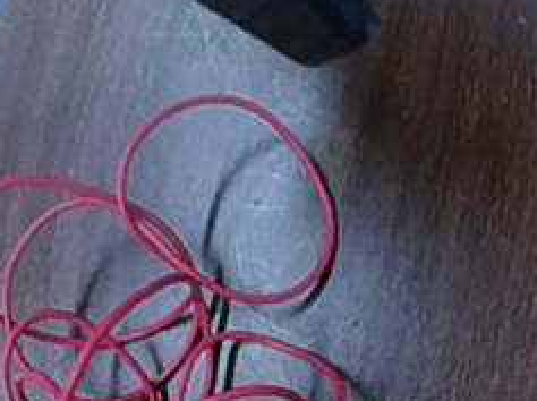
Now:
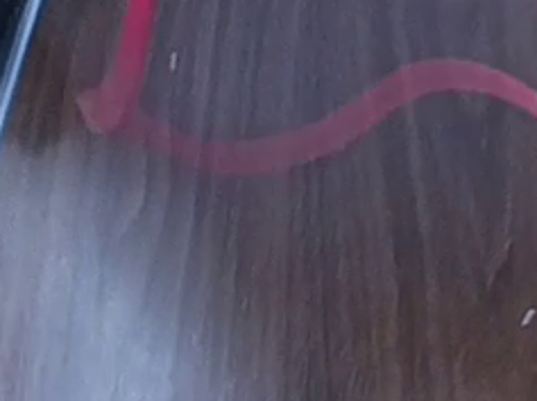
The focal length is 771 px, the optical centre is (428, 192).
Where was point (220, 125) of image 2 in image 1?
out of view
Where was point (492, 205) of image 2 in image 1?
out of view
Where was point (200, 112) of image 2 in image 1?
out of view
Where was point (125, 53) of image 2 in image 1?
out of view
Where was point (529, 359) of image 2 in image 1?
out of view
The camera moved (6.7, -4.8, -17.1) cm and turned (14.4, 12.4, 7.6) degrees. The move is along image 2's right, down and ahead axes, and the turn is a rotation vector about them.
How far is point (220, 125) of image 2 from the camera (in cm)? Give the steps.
In image 1: out of view, so can't triangulate
Depth by eye ≈ 40.4 cm
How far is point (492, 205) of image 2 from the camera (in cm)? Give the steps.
In image 1: out of view, so can't triangulate
Depth by eye ≈ 38.6 cm
